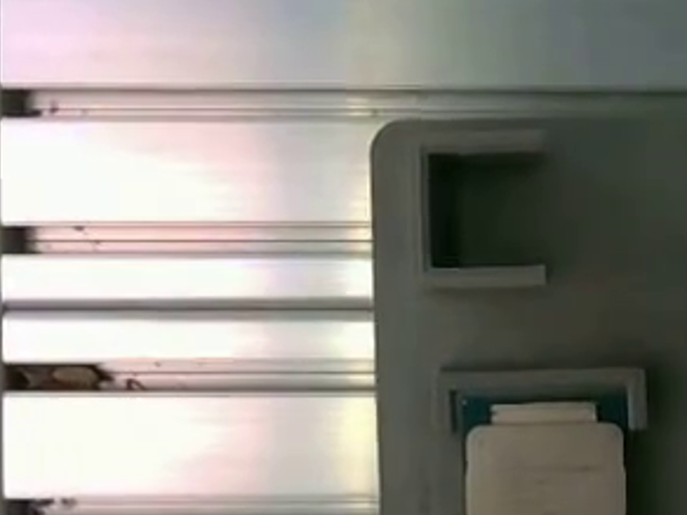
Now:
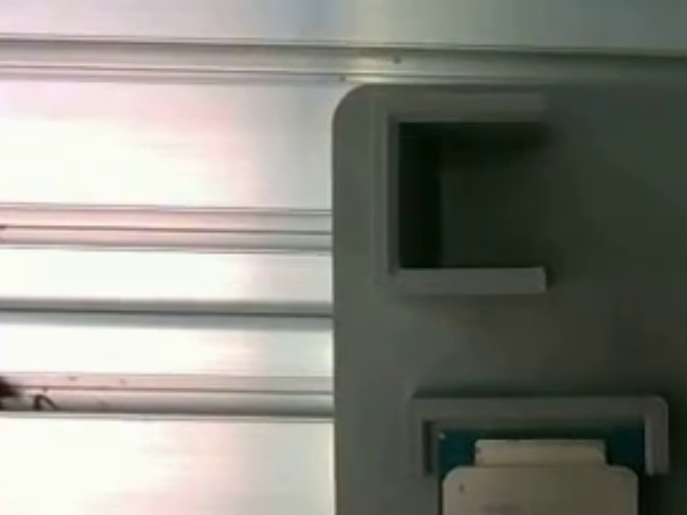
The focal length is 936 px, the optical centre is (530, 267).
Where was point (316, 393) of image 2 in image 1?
[360, 372]
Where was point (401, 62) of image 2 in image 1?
[425, 100]
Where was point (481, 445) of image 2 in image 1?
[496, 409]
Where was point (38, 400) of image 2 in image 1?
[130, 383]
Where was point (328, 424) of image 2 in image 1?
[370, 397]
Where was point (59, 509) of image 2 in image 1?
[152, 470]
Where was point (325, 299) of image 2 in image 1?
[367, 295]
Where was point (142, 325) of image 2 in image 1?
[216, 319]
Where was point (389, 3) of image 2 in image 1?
[413, 52]
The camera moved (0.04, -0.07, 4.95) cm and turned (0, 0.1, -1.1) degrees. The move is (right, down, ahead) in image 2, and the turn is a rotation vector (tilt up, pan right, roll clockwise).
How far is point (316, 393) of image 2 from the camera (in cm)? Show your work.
Match in image 1: (360, 372)
Lens distortion: small
Corrected for the turn = (360, 372) rotated by (0, -0.1, 1.1) degrees = (356, 369)
Parallax in x = 356 - 316 = 40 px
Pixels from centre = 356 - 530 = -174 px
Depth = (focal length · move right - pixels from centre · move ahead) / parallax = (936 · 0.04 - (-174) · 4.95) / 40 = (37.44 - (-861.3)) / 40 = 898.74 / 40 = 22.5 cm
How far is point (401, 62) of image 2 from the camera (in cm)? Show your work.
Match in image 1: (425, 100)
Lens distortion: small
Corrected for the turn = (425, 100) rotated by (0, -0.1, 1.1) degrees = (427, 98)
Parallax in y = 98 - 62 = 36 px
Pixels from centre = 98 - 267 = -169 px
Depth = (focal length · move down - pixels from centre · move ahead) / parallax = (936 · (-0.07) - (-169) · 4.95) / 36 = (-65.52 - (-836.55)) / 36 = 771.03 / 36 = 21.4 cm
